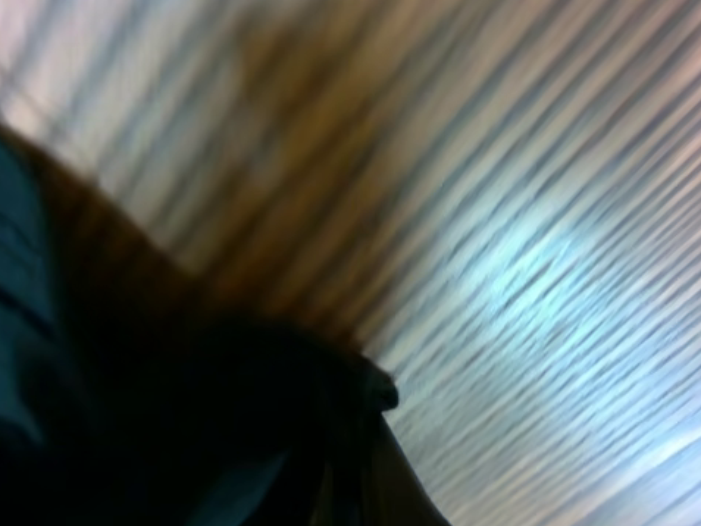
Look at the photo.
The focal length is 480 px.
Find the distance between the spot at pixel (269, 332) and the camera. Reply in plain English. Depth: 3.3 inches.
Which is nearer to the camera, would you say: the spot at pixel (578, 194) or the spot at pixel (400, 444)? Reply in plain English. Should be the spot at pixel (578, 194).
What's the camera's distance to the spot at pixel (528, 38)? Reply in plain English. Its depth is about 2.7 inches.
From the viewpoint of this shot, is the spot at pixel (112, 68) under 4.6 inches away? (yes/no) yes
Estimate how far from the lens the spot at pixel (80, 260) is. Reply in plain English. Depth: 3.1 inches.
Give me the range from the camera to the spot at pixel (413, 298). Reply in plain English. Its depth is about 3.4 inches.
